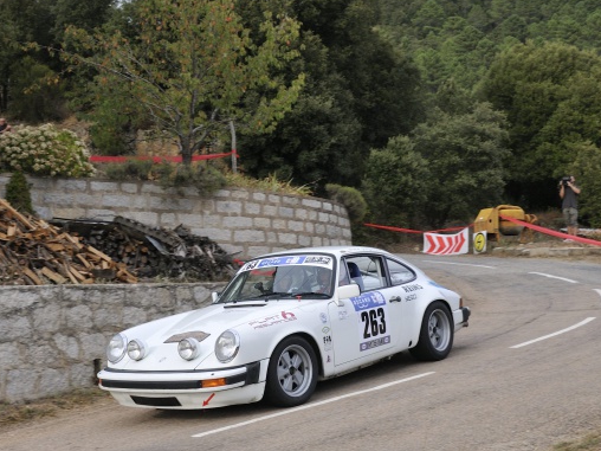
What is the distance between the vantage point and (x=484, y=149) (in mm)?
44247

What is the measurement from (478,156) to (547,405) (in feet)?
124

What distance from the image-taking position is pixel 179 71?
1997 centimetres

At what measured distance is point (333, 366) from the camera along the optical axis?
8987 mm

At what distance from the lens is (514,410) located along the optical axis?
7.42m

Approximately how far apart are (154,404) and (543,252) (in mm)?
22017

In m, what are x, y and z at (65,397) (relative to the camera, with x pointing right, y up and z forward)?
(-2.65, -1.93, 9.87)

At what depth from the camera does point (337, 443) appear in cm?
681

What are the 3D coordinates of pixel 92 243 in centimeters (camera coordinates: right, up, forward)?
(-343, -29, 1457)

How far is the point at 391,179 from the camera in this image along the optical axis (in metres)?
38.4

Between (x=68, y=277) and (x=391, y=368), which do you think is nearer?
(x=391, y=368)

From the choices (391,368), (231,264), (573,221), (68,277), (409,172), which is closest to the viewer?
(391,368)

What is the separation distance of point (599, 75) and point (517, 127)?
21.4 ft

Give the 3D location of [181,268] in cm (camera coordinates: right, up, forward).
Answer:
(-194, -70, 1443)

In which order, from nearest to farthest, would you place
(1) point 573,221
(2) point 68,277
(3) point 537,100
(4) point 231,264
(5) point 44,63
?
(2) point 68,277
(4) point 231,264
(1) point 573,221
(5) point 44,63
(3) point 537,100

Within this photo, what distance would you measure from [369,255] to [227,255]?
223 inches

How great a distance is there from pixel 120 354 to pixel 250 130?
1213 cm

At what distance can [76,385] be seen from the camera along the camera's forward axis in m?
10.1

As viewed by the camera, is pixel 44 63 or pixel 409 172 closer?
pixel 409 172

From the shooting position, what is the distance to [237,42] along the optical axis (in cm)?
1868

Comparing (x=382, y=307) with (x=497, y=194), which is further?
(x=497, y=194)

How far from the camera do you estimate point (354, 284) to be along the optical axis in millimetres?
9362

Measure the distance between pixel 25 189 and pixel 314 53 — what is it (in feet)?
74.7
